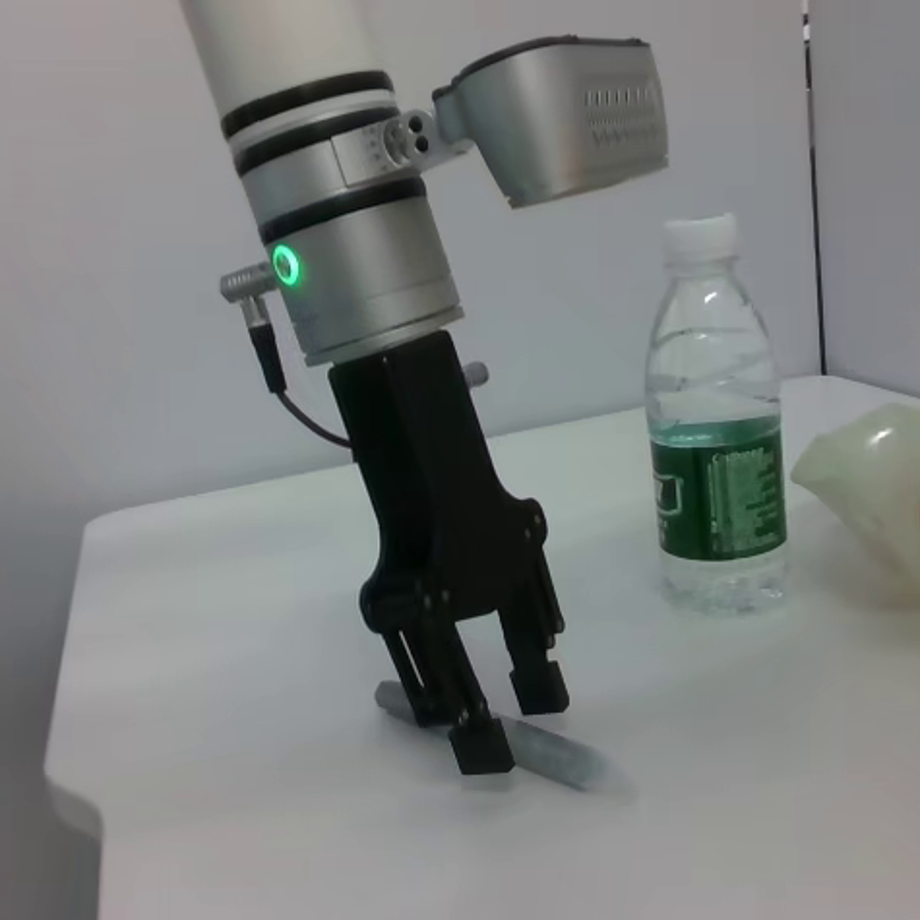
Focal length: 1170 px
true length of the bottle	0.176 metres
